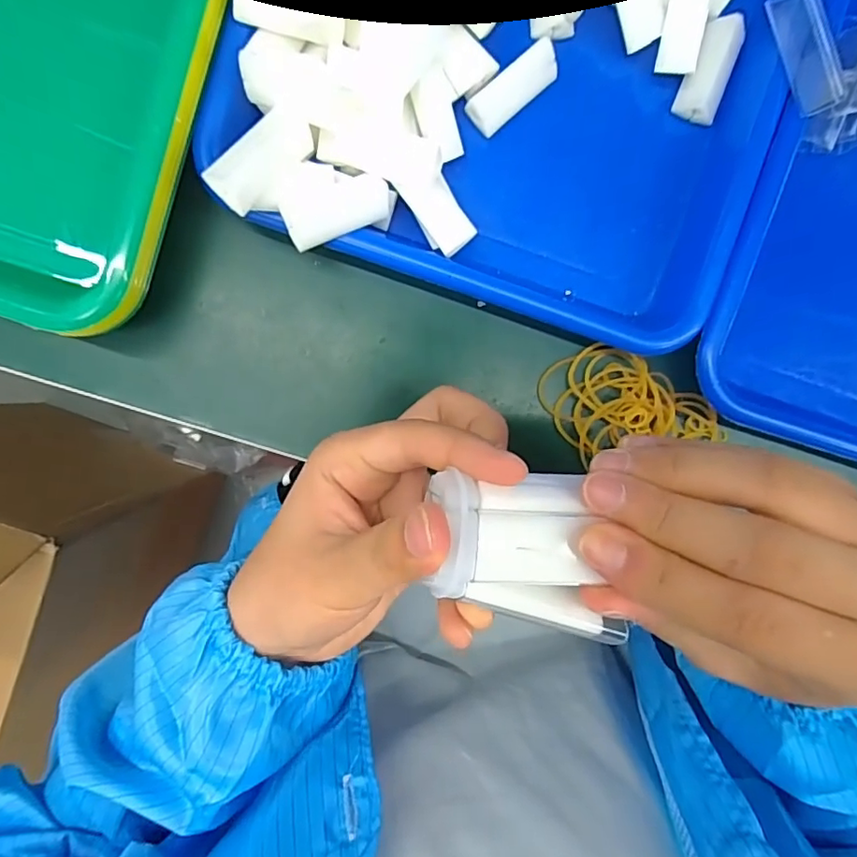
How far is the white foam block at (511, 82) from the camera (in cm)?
27.1
